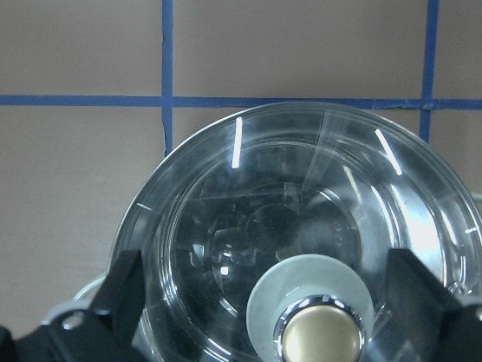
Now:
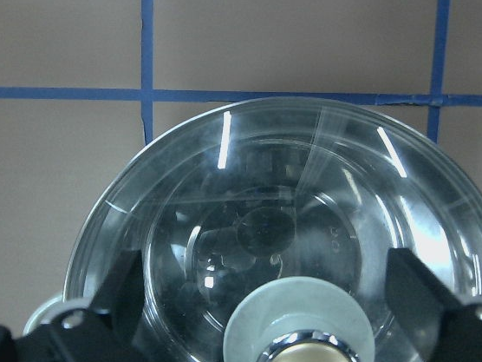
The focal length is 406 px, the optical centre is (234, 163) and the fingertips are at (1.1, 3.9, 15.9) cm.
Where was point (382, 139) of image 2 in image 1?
[379, 138]
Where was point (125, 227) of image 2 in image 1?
[154, 224]
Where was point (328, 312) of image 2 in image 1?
[335, 283]
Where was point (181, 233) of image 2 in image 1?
[200, 228]
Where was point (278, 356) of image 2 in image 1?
[293, 319]
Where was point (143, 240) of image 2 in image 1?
[166, 235]
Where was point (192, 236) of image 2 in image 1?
[210, 230]
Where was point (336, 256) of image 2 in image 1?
[339, 248]
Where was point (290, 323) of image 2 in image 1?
[303, 291]
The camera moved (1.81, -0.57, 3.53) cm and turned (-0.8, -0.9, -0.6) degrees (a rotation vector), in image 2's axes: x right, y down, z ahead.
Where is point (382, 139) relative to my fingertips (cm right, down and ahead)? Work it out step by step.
In image 1: (379, 138)
Lens distortion: small
Corrected for the turn = (379, 138) rotated by (0.8, 0.9, 0.6) degrees = (387, 134)
Disparity in x = 387 − 382 = 5 px, too small to triangulate
Depth by eye ≈ 22.1 cm
Right of the camera = (x − centre x) × depth / focal length = (382 − 234) × 22.1 / 406 = 8.1 cm
Down from the camera = (y − centre y) × depth / focal length = (139 − 163) × 22.1 / 406 = -1.3 cm
From the fingertips = (right, down, depth) − fingertips = (8.1, -1.3, 22.1) − (1.1, 3.9, 15.9) = (7.0, -5.2, 6.2) cm
Is that point where the fingertips would close? no
